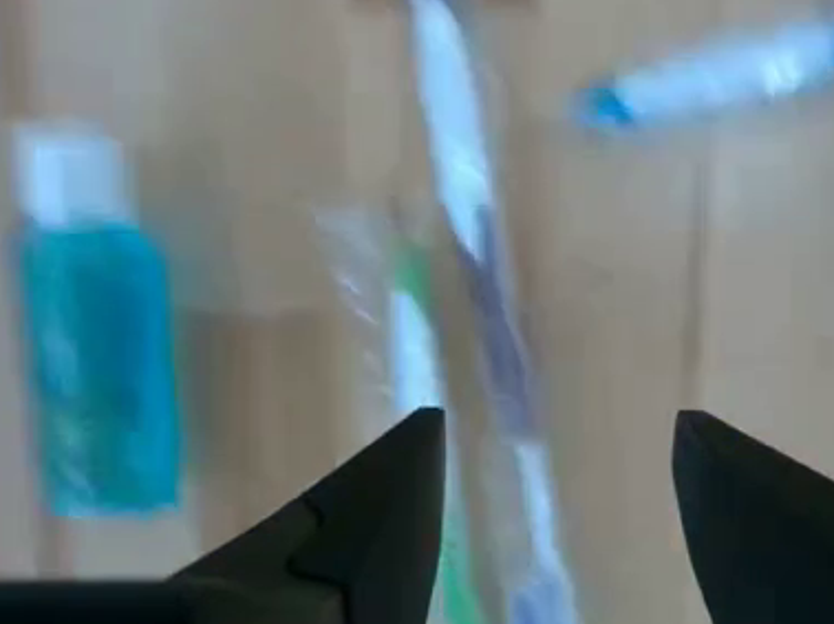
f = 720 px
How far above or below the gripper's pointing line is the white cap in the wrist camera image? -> 1.1in up
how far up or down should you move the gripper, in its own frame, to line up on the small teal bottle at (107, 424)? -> 1.1in down
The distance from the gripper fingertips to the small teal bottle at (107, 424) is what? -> ~4.6in
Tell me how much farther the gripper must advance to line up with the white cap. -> ~2.4in
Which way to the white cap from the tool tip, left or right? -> left
